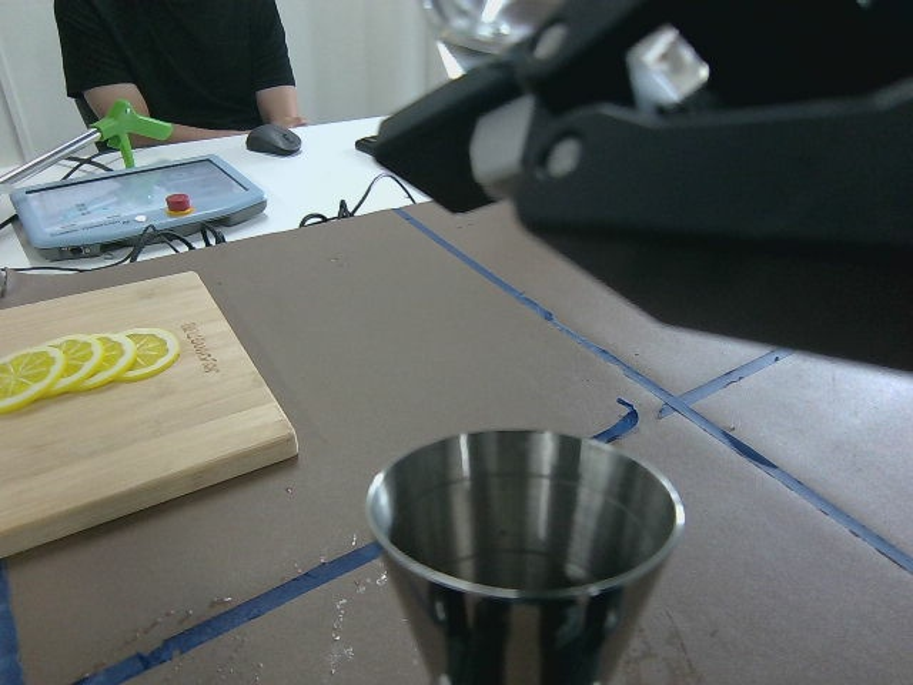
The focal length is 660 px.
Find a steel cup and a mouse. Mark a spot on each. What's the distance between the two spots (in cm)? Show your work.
Steel cup: at (528, 541), depth ≈ 14.7 cm
Mouse: at (271, 139), depth ≈ 118.5 cm
Gap in the image plane ≈ 54.0 cm
Depth gap = 118.5 - 14.7 = 103.8 cm
Total distance = √(gap in the image plane² + depth gap²) = √(54.0² + 103.8²) = 117.0 cm
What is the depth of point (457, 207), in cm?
12.8
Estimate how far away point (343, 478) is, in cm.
38.3
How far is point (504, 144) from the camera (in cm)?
9.8
